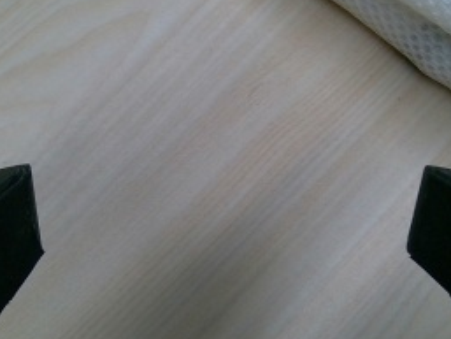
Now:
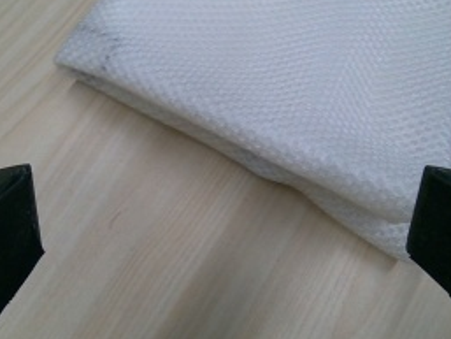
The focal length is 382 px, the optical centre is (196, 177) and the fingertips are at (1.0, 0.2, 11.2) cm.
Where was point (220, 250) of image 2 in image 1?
[365, 145]
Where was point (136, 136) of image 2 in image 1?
[290, 7]
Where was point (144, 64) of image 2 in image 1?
out of view
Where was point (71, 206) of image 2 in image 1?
[210, 65]
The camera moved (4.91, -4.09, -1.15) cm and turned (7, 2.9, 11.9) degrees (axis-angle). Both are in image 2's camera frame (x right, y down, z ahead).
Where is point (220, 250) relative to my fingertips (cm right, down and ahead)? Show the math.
Same point in image 1: (365, 145)
Lens distortion: small
Corrected for the turn = (365, 145) rotated by (-7, -2.9, -11.9) degrees = (336, 160)
Shift in x = 336 - 220 = 116 px
Pixels from centre = 336 - 196 = 140 px
Depth = (focal length * move right - pixels from centre * move ahead) / shift = (382 * 4.91 - 140 * (-1.15)) / 116 = (1875.62 - (-161)) / 116 = 2036.62 / 116 = 17.6 cm
Right of the camera = (x - centre x) * depth / focal length = (220 - 196) * 17.6 / 382 = 1.1 cm
Down from the camera = (y - centre y) * depth / focal length = (250 - 177) * 17.6 / 382 = 3.4 cm
From the fingertips = (right, down, depth) - fingertips = (1.1, 3.4, 17.6) - (1.0, 0.2, 11.2) = (0.1, 3.2, 6.4) cm
Between the fingers? no
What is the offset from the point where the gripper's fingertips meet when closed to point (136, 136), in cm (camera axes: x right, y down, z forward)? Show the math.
Same point in image 1: (290, 7)
Lens distortion: small
Corrected for the turn = (290, 7) rotated by (-7, -2.9, -11.9) degrees = (236, 49)
Shift in x = 236 - 136 = 100 px
Pixels from centre = 236 - 196 = 40 px
Depth = (focal length * move right - pixels from centre * move ahead) / shift = (382 * 4.91 - 40 * (-1.15)) / 100 = (1875.62 - (-46)) / 100 = 1921.62 / 100 = 19.2 cm
Right of the camera = (x - centre x) * depth / focal length = (136 - 196) * 19.2 / 382 = -3.0 cm
Down from the camera = (y - centre y) * depth / focal length = (136 - 177) * 19.2 / 382 = -2.1 cm
From the fingertips = (right, down, depth) - fingertips = (-3.0, -2.1, 19.2) - (1.0, 0.2, 11.2) = (-4.0, -2.3, 8.0) cm
Between the fingers? no
